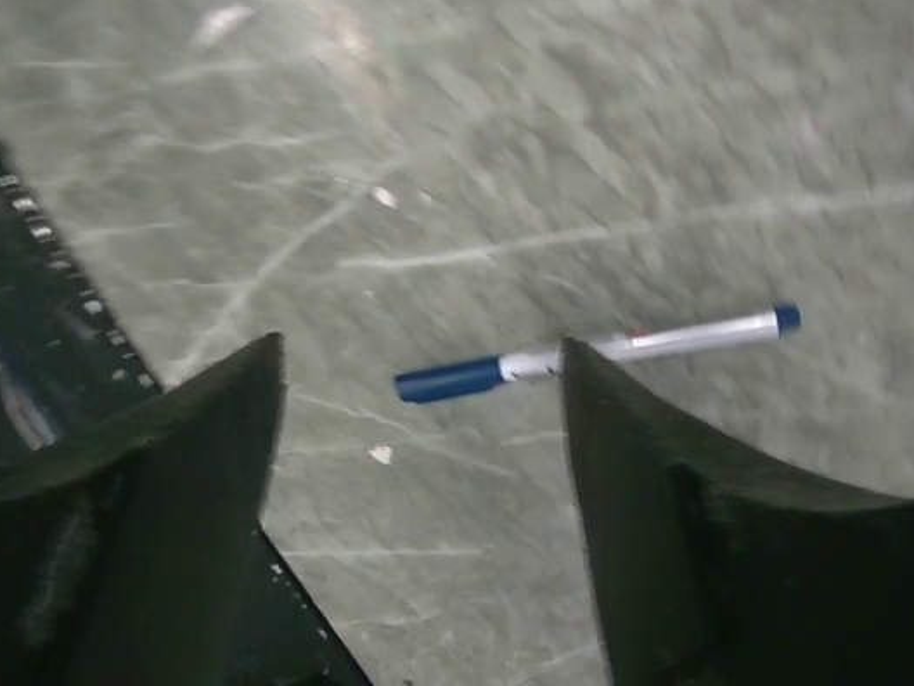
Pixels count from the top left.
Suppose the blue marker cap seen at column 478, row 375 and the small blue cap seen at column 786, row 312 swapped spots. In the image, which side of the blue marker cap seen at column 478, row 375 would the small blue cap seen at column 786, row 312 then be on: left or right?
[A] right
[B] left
[B]
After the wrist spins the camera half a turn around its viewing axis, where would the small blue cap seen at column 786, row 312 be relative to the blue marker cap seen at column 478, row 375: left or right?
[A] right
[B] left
[B]
